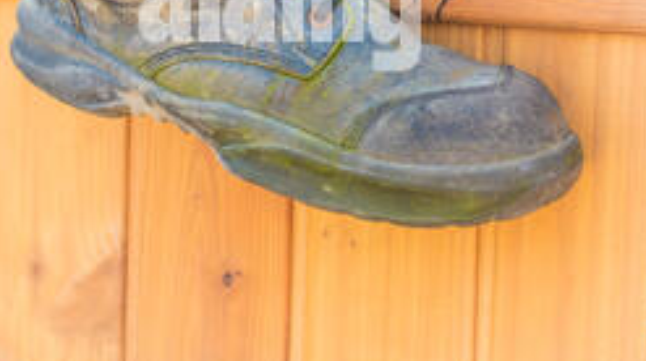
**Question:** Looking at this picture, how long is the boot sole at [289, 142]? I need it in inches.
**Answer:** 11.1 in or so.

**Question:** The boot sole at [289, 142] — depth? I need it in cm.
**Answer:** Roughly 95.7 cm.

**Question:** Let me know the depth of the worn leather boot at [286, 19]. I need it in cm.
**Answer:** Maybe 97.7 cm.

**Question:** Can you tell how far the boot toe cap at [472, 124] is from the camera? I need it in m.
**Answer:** 0.939 m, roughly.

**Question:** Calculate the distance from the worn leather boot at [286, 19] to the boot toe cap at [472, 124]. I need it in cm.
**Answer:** roughly 11.4 cm

